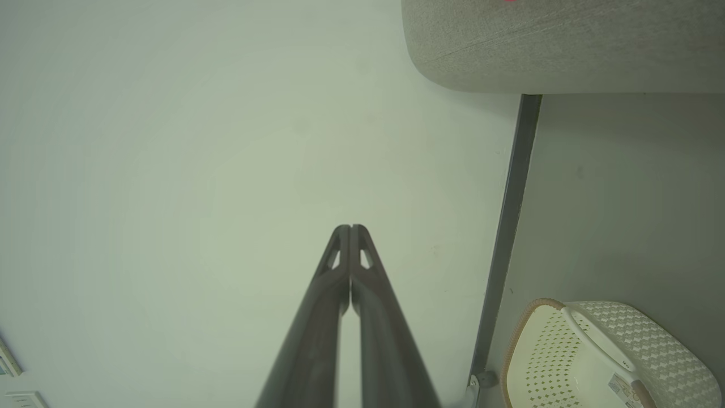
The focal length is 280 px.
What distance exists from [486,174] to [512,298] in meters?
0.368

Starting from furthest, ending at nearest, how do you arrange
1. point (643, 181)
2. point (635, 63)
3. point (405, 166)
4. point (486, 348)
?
point (486, 348)
point (405, 166)
point (643, 181)
point (635, 63)

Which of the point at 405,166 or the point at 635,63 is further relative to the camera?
the point at 405,166

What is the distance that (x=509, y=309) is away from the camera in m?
0.793

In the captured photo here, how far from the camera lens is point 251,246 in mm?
647

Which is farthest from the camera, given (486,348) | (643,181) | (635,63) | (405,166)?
(486,348)

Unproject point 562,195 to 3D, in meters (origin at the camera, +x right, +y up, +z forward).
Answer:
(0.422, 0.064, 0.583)

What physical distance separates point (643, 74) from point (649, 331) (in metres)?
0.400

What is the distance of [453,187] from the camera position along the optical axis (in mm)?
656

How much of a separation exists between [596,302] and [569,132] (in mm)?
332

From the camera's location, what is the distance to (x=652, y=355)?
34.7 cm

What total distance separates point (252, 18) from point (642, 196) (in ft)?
2.302

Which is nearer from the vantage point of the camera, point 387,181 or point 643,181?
point 643,181

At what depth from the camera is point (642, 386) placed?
0.993ft

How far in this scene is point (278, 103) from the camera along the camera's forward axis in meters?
0.527

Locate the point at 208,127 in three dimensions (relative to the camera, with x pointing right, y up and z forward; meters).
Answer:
(-0.295, 0.189, 0.525)

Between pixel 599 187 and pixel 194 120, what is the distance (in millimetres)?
760

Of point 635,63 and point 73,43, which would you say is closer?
point 635,63

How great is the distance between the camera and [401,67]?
529 millimetres

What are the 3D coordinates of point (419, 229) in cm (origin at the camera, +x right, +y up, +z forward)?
(13.8, -0.9, 69.2)

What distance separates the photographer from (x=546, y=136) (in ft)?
1.992

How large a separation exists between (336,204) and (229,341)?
0.491 metres

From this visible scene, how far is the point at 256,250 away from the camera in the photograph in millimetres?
654
